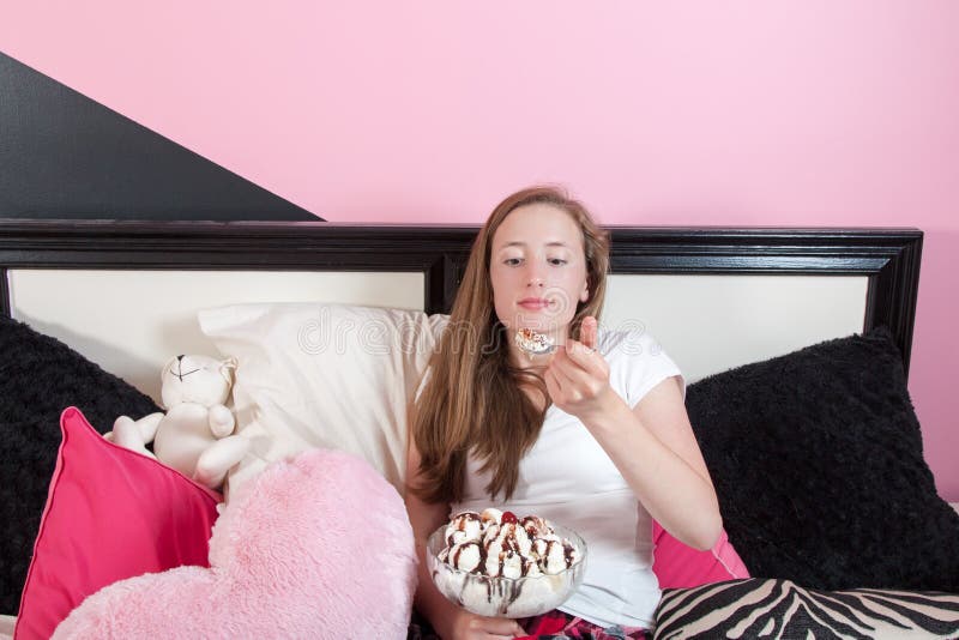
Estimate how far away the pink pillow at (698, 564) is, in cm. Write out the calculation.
Edges: (653, 569), (747, 570)
Real size ~ 18.3 cm
Size in the image = sqrt((747 - 653)**2 + (570 - 569)**2) = 94 px
Focal length ~ 710 px
Depth = focal length * real size / size in the image = 710 * 18.3 / 94 = 138.2 cm
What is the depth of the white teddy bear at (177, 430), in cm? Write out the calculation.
Edges: (118, 418), (230, 471)
Real size ~ 25.2 cm
Size in the image = sqrt((230 - 118)**2 + (471 - 418)**2) = 124 px
Depth = focal length * real size / size in the image = 710 * 25.2 / 124 = 144.3 cm
